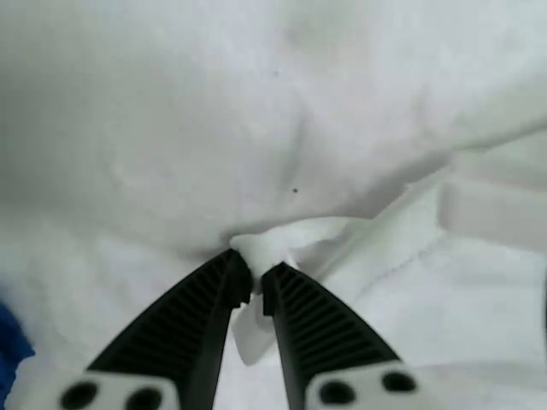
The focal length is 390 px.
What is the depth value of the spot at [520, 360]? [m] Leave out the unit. 0.173
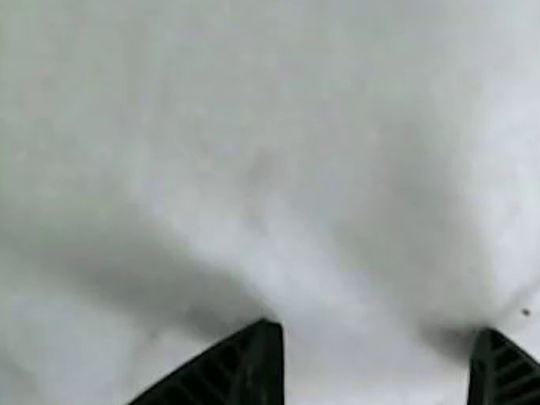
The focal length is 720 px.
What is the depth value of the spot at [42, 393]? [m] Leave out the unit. 0.133
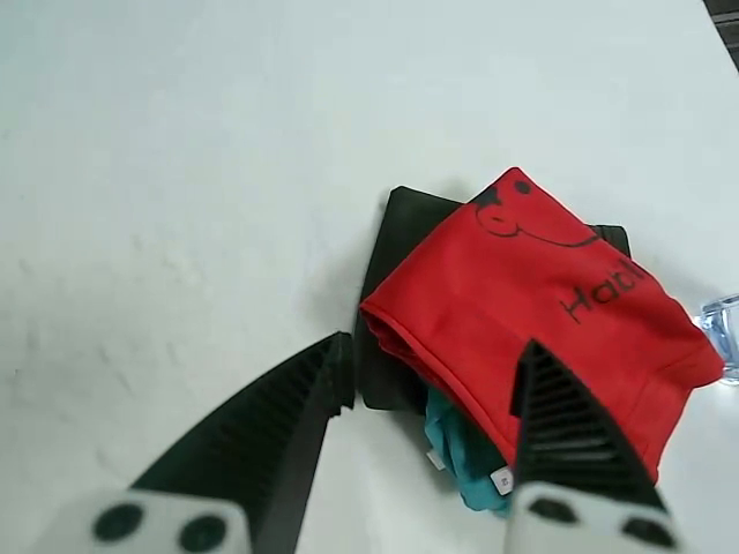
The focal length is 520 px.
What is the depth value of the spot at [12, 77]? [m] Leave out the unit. 0.360
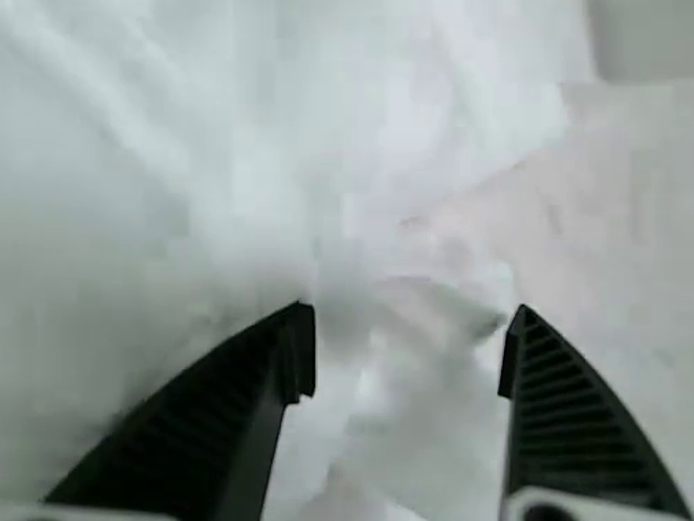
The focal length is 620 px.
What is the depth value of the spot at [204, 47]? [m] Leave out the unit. 0.141
